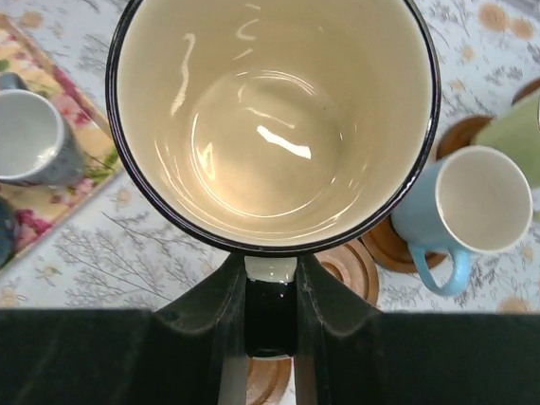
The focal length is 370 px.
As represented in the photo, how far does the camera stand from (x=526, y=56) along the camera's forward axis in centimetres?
44.5

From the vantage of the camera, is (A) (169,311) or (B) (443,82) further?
(B) (443,82)

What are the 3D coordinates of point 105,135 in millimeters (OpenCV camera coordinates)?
(-161, -66, 364)

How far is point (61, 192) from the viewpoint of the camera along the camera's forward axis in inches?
13.74

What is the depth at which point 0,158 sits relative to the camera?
0.887 ft

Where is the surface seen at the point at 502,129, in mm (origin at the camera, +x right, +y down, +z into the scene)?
(209, -65, 327)

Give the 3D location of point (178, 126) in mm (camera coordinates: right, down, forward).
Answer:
(-31, -26, 127)

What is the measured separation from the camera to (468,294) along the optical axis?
14.94 inches

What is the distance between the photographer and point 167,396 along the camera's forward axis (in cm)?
4.0

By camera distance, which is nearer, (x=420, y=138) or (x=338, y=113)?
(x=420, y=138)

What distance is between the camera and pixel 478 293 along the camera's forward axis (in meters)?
0.381

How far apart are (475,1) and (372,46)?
454 millimetres

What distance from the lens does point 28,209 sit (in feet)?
1.122

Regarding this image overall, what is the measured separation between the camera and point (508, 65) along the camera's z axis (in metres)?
0.439

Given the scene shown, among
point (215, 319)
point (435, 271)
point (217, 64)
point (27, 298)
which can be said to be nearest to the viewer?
point (215, 319)

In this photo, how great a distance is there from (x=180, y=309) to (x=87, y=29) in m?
0.407

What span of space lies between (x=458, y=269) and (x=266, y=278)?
0.219m

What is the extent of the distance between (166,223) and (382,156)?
280mm

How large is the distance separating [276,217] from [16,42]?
385 millimetres

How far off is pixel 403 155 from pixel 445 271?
0.323m

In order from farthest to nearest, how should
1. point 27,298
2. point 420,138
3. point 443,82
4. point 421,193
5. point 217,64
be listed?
point 443,82
point 27,298
point 421,193
point 217,64
point 420,138

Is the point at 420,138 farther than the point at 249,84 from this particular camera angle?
No

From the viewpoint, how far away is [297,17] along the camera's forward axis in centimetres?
11.9
